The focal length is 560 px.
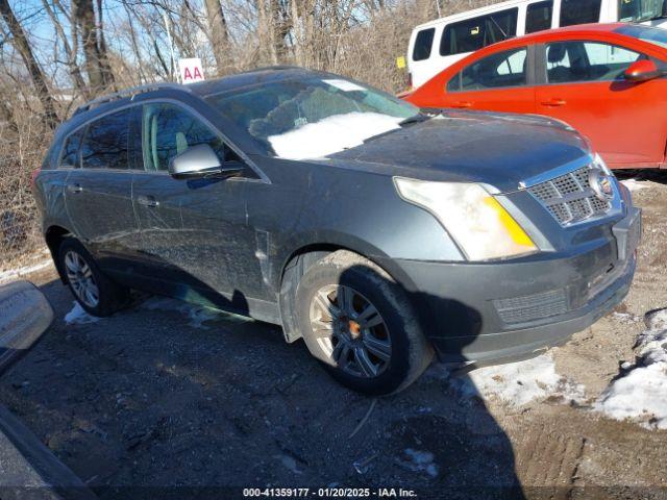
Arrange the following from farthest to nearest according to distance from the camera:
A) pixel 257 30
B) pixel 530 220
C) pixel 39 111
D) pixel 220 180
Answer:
pixel 257 30 → pixel 39 111 → pixel 220 180 → pixel 530 220

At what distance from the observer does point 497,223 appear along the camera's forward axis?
242 centimetres

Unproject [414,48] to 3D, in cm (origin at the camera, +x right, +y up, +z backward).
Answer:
(153, 383, -1057)

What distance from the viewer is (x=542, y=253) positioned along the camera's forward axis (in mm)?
2410

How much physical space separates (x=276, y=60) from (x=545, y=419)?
1152 cm

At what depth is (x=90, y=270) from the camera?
4652 mm

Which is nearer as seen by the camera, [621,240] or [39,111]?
[621,240]

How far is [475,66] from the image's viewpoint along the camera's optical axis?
645 centimetres

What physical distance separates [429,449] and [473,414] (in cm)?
32

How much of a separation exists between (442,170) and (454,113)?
1511 mm

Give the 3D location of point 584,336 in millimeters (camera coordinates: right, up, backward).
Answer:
(1459, -507, -3242)

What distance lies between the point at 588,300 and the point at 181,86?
9.02 ft

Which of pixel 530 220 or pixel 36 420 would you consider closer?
pixel 530 220

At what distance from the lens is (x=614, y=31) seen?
545 centimetres

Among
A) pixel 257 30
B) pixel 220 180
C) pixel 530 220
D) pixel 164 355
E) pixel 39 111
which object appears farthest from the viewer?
pixel 257 30

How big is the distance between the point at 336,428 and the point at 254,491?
0.51 m

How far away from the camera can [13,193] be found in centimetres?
741

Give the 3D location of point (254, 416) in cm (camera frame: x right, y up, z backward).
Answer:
(-43, -90, -301)

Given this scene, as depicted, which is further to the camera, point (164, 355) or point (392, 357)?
point (164, 355)

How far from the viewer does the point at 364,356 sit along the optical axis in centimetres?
288

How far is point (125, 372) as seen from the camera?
373 centimetres

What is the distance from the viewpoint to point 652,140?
507cm

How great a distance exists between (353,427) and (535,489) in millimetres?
894
